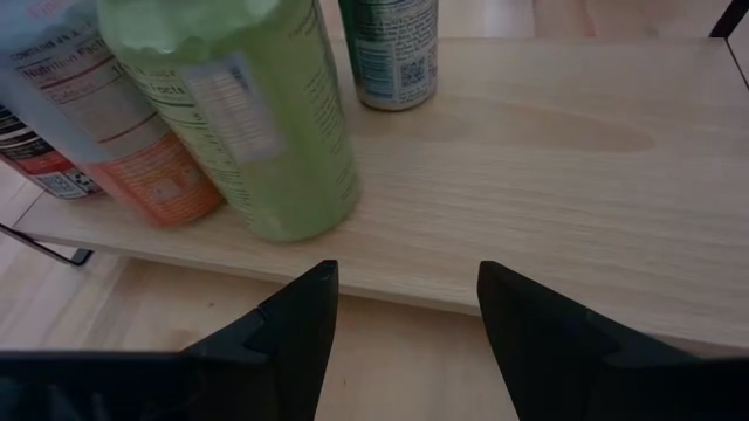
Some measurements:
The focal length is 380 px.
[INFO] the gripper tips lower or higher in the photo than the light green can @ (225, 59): lower
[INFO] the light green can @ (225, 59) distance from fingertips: 8.4 centimeters
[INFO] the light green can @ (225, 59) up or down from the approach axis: up
